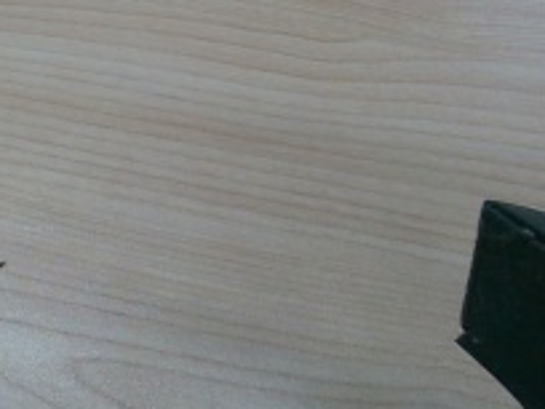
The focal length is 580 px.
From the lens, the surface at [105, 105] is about 17.7 centimeters away.
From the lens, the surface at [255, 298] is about 14.5 centimeters away.
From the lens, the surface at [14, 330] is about 13.4 centimeters away.
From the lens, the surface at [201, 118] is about 17.6 centimeters away.
